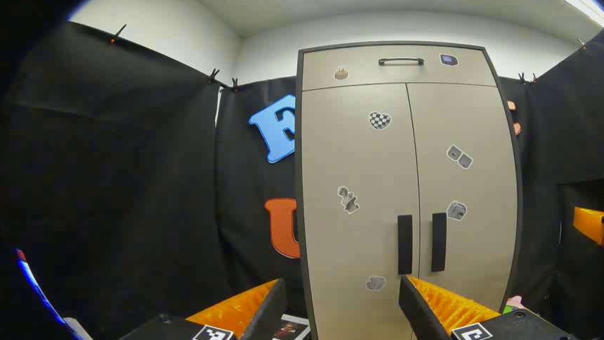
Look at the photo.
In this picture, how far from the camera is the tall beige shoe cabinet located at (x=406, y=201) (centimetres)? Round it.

40

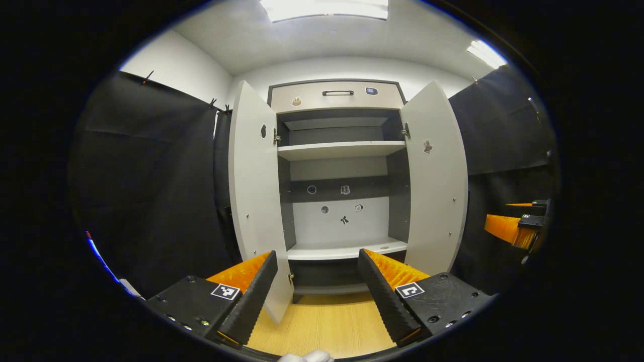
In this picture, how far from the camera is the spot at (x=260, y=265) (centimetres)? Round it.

11

